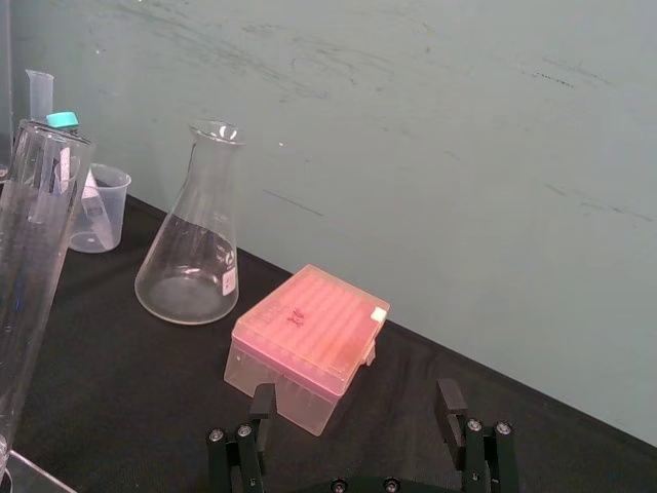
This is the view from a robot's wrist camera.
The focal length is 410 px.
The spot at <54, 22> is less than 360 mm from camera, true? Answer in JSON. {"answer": false}
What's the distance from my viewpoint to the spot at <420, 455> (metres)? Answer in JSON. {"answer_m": 0.287}
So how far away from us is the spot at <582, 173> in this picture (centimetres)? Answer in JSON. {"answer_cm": 53.9}
